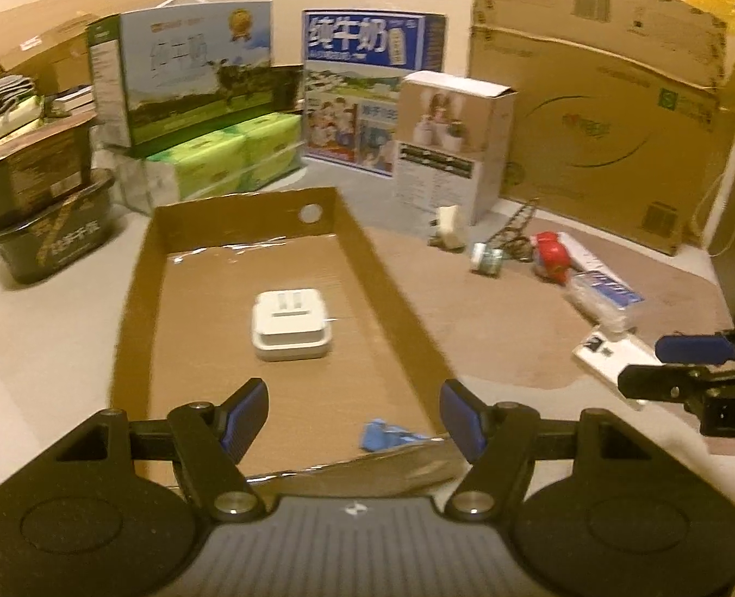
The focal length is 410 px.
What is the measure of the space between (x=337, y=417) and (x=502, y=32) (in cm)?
55.9

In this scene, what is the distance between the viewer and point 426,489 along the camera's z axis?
246 mm

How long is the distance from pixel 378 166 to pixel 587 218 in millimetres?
358

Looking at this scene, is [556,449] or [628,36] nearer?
[556,449]

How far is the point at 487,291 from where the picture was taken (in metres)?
0.424

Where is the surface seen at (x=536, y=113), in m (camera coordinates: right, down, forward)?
(0.255, -0.273, 0.524)

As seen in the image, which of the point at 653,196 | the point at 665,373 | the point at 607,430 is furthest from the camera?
the point at 653,196

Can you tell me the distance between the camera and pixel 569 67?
457 millimetres

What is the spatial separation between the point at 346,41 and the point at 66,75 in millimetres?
948

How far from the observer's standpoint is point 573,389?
320mm

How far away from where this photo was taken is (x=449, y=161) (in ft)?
1.649

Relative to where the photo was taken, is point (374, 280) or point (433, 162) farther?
point (433, 162)

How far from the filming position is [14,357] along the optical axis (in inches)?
11.38

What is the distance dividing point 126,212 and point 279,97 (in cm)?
34.1

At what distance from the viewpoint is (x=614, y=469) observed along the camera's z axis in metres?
0.062

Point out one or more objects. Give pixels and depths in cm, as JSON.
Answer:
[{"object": "big cardboard box", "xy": [611, 123], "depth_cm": 46.9}, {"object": "white card", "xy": [616, 356], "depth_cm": 35.1}, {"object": "shallow cardboard tray", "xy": [393, 280], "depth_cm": 32.6}, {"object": "blue-and-white packet", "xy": [605, 297], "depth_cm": 36.7}, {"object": "white box", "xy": [448, 144], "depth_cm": 49.3}, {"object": "white plug adapter", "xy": [293, 332], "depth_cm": 31.7}]

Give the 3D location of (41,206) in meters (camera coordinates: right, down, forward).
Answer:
(-0.390, -0.107, 0.359)

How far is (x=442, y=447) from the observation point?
0.698 feet
